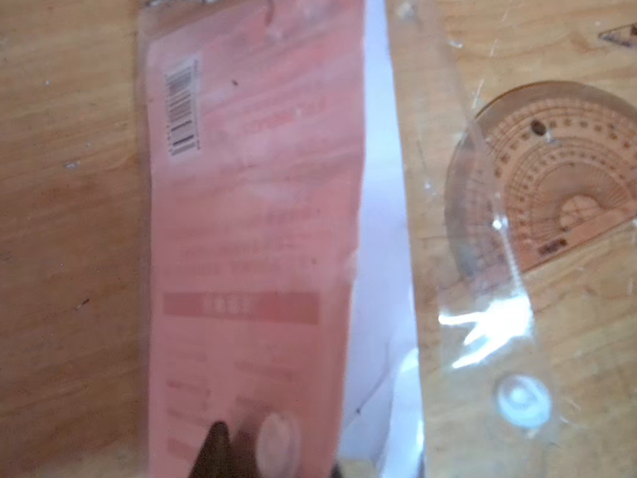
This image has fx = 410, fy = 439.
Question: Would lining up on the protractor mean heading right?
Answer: Yes

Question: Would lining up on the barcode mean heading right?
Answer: No

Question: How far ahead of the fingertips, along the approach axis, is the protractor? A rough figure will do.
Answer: 3 in

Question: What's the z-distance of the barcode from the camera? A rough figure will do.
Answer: 5 in

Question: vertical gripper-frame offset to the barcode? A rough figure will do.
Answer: Up by 2 in

